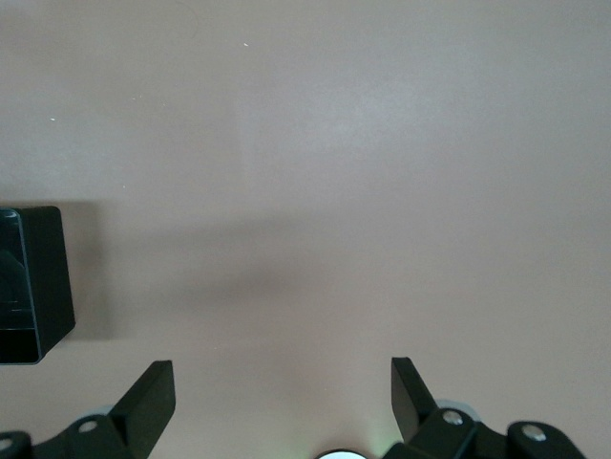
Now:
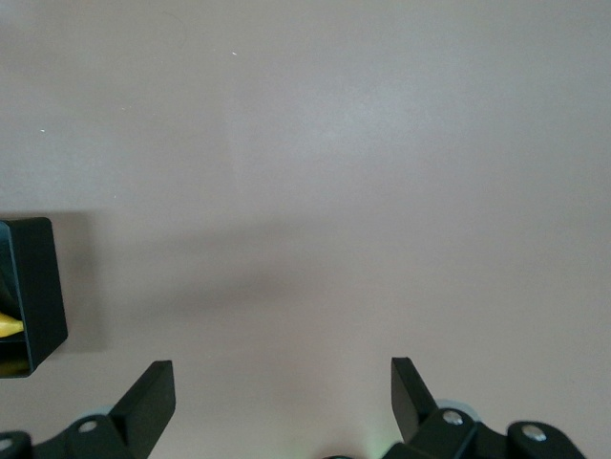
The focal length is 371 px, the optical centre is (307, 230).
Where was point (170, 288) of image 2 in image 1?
[177, 279]
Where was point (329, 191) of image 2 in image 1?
[338, 185]
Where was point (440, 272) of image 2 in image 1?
[448, 268]
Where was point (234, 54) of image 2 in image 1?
[245, 45]
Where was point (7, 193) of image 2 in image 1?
[16, 182]
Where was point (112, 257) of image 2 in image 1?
[120, 247]
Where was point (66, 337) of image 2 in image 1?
[73, 325]
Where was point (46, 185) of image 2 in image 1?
[55, 175]
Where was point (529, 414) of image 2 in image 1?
[529, 414]
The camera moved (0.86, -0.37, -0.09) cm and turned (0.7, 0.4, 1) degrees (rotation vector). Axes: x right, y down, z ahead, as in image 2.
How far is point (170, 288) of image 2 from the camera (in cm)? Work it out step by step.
In image 1: (177, 279)
Lens distortion: small
Corrected for the turn = (177, 279) rotated by (-0.7, -0.4, -1) degrees = (175, 286)
Disparity in x = 175 - 170 = 5 px, too small to triangulate
Depth: about 63.2 cm
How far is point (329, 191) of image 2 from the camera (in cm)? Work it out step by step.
In image 1: (338, 185)
Lens distortion: small
Corrected for the turn = (338, 185) rotated by (-0.7, -0.4, -1) degrees = (335, 189)
Disparity in x = 335 - 329 = 6 px, too small to triangulate
Depth: about 60.4 cm
